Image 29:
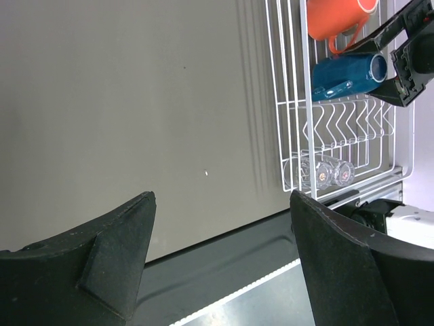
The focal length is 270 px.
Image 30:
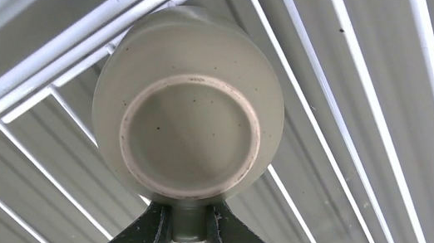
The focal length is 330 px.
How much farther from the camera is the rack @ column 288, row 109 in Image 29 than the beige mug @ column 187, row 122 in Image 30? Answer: 42 cm
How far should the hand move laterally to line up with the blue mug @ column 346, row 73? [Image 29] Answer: right by 22 cm
